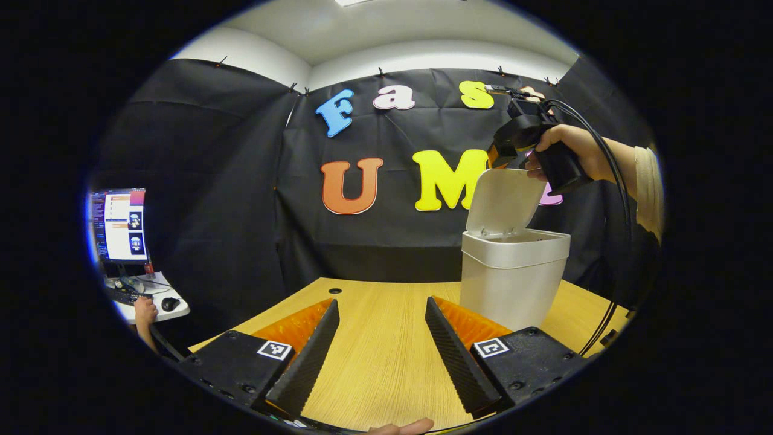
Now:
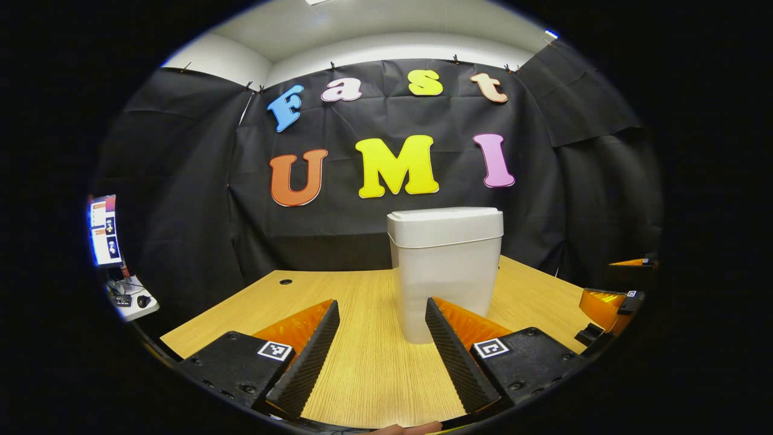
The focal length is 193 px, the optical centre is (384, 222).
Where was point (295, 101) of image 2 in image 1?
[345, 106]
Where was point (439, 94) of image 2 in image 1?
[491, 107]
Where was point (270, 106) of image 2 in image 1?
[319, 110]
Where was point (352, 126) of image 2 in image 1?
[408, 136]
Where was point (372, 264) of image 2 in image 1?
[427, 277]
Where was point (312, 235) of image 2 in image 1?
[365, 246]
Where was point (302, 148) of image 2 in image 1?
[356, 156]
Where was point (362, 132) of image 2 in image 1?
[418, 142]
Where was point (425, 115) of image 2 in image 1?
[479, 128]
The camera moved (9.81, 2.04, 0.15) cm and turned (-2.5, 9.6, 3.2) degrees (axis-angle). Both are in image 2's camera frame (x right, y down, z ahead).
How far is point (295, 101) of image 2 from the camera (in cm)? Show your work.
In image 1: (345, 106)
Lens distortion: too large to triangulate
Depth by eye ≈ 75.0 cm
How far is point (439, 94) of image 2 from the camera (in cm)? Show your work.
In image 1: (491, 107)
Lens distortion: too large to triangulate
Depth by eye ≈ 74.5 cm
